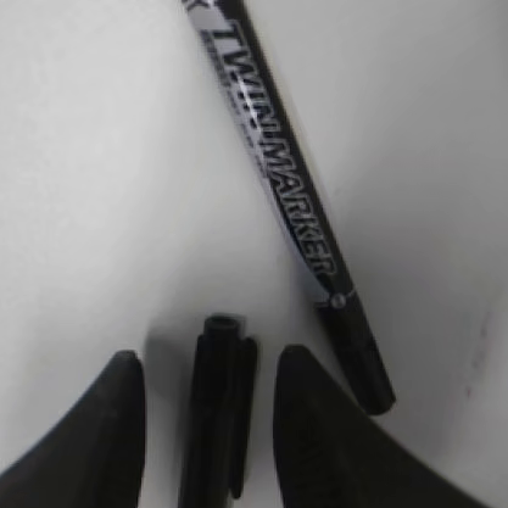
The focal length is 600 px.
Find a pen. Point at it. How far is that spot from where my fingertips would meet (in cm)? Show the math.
Where the fingertips would meet: pixel (210, 394), depth: about 12.1 cm
Pen: pixel (227, 358), depth: about 12.5 cm
Forward = object depth - fingertip depth = 12.5 - 12.1 = 0.4 cm
Right of the fingertips: about 0.3 cm
Down from the fingertips: about -0.7 cm
Straight-line distance = sqrt(forward^2 + right^2 + down^2) = sqrt(0.4^2 + 0.3^2 + (-0.7)^2) = 0.9 cm
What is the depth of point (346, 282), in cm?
12.1
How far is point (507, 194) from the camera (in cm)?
12.2
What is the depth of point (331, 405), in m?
0.094
